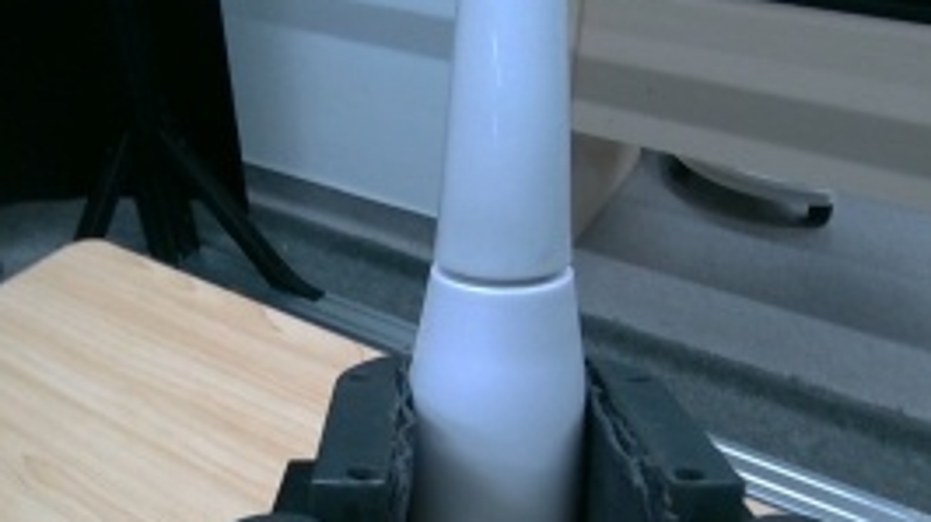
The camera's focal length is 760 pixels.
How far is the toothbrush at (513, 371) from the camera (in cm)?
8.9
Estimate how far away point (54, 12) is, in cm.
141.6
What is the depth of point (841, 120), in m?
1.126
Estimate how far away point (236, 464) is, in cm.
42.9
